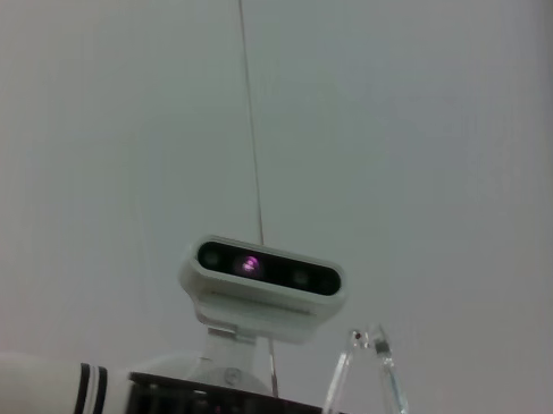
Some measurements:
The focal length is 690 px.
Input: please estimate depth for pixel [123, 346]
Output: 768 mm
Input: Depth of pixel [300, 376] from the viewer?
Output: 784 mm
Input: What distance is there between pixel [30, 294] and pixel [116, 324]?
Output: 101 mm
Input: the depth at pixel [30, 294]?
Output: 762 mm
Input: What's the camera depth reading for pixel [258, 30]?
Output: 787 mm
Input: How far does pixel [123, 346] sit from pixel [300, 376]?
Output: 201 mm
